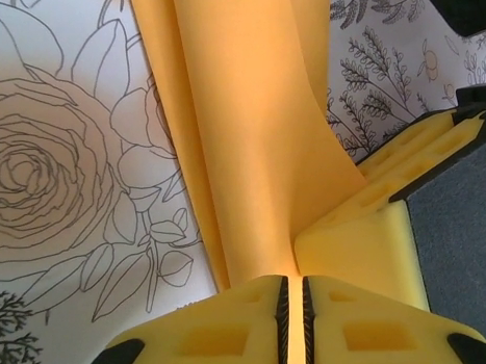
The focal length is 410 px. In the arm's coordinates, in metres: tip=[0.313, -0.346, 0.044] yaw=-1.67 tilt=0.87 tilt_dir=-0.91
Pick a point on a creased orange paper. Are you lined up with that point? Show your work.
Creased orange paper: pixel (235, 29)
Where the gripper would land, going straight down: (246, 277)
Gap right in the image ≈ -0.007 m
Gap up in the image ≈ 0.066 m
Image right, in the arm's axes = (cos(yaw), sin(yaw)) = (cos(-1.67), sin(-1.67)) = (-0.099, -0.995)
Image up, in the arm's axes = (-sin(yaw), cos(yaw)) = (0.995, -0.099)
Move = gap right × image right + gap up × image up = -0.007 × (-0.099, -0.995) + 0.066 × (0.995, -0.099) = (0.066, 0.000) m
Goal = tip + move = (0.313, -0.346) + (0.066, 0.000) = (0.379, -0.346) m
Length of the move = √(0.066² + 0.000²) = 0.066 m
Lined up (within 0.02 m)? 0.066 ≥ 0.02, so no
